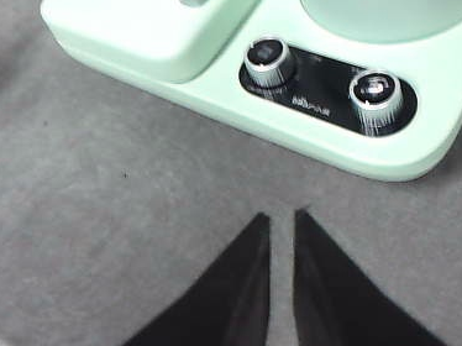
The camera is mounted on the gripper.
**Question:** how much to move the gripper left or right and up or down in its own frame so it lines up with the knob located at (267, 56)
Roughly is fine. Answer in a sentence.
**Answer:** Go 0.01 meters left and 0.04 meters down.

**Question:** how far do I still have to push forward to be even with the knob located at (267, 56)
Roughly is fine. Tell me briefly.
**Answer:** About 0.27 meters along the axis.

